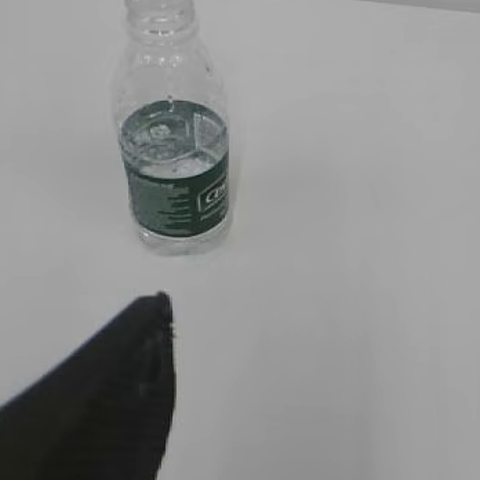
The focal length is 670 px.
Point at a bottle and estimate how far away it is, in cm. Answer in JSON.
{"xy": [167, 90], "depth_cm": 32.8}
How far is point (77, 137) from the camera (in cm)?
46.5
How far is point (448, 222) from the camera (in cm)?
45.4
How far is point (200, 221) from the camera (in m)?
0.388
